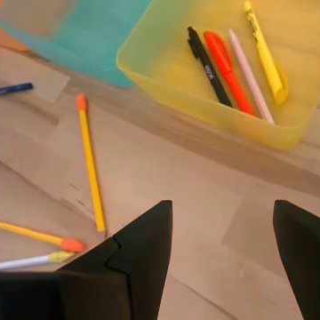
The horizontal and vertical correction to target the yellow stick at (266, 56) is 0.056 metres to the right and 0.052 metres up.
To center on the pale pink stick at (250, 74), the arm must translate right.
The left/right displacement of the orange-yellow pencil at (90, 161) relative to the tool tip is 0.131 metres to the left.
Along the tool axis, the orange-yellow pencil at (90, 161) sits beyond the tool tip by 0.198 metres.
To be level with the pale pink stick at (250, 74), the gripper must still advance 0.210 metres.
Relative to the gripper, the black pen at (200, 58) is on the left.
The orange-red stick at (225, 62) sits 0.229 metres from the gripper's fingertips.
To be aimed dead at the pale pink stick at (250, 74), I should move in my camera view up.
